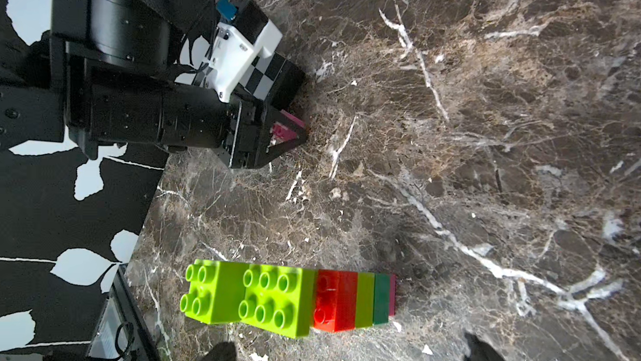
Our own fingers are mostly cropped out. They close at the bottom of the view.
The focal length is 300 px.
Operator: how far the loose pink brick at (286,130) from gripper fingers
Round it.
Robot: Around 11 inches
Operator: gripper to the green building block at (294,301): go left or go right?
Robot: Left
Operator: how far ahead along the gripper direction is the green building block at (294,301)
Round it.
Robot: Around 2 inches
